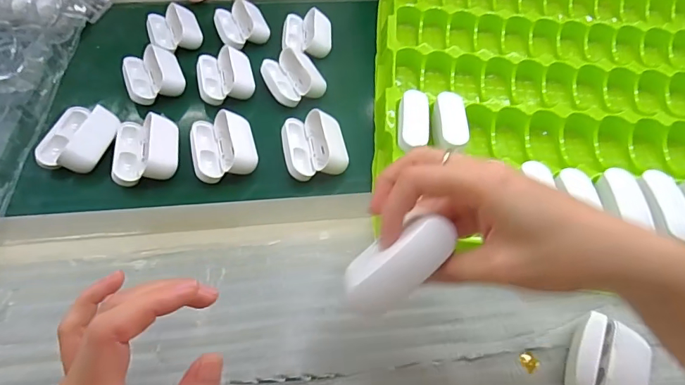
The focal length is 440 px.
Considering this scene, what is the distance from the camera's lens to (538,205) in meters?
0.208

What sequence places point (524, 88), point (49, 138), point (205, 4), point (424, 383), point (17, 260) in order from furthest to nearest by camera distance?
point (205, 4), point (524, 88), point (49, 138), point (17, 260), point (424, 383)

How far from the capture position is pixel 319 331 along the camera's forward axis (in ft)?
0.988

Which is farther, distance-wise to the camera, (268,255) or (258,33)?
(258,33)

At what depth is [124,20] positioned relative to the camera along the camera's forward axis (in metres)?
0.549

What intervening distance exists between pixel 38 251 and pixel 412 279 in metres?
0.288

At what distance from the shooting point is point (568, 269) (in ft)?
0.681

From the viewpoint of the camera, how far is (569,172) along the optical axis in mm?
345

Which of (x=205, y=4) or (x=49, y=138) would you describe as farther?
(x=205, y=4)

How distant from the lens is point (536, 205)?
209 mm

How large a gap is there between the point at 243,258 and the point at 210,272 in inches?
1.04

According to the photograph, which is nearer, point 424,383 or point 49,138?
point 424,383

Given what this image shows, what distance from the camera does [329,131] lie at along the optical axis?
0.383m

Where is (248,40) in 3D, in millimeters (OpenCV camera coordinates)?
(-105, -170, 479)

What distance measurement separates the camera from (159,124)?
37.6 centimetres

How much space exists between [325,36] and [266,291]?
294 mm

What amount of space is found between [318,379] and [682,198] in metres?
0.296

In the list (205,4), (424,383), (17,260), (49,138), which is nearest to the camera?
(424,383)

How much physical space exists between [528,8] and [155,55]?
44.2 centimetres

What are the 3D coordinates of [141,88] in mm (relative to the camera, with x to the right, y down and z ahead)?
(-199, -103, 423)

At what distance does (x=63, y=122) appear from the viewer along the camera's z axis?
1.268 ft

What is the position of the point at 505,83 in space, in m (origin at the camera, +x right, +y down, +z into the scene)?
(0.170, -0.115, 0.459)

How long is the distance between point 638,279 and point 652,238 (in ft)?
0.062
